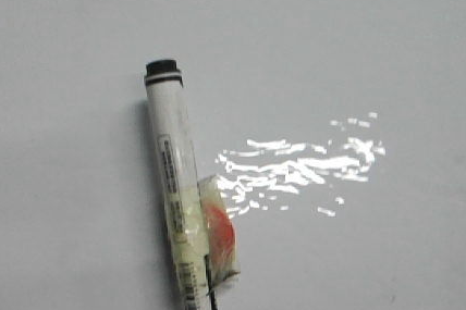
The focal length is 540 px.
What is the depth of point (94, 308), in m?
0.241
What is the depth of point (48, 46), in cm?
22.5
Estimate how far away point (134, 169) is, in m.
0.235
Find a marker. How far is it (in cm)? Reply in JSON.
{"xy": [184, 215], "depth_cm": 21.4}
